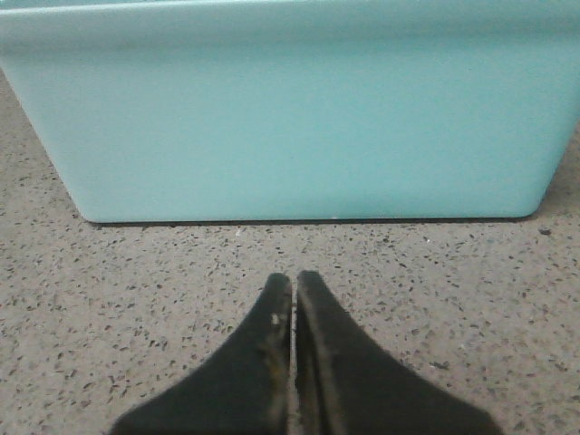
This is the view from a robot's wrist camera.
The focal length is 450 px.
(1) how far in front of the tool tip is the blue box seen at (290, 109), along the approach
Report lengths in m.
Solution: 0.083 meters
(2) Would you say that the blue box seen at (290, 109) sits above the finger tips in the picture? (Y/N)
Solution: Y
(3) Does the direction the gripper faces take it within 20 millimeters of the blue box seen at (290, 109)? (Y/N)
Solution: N
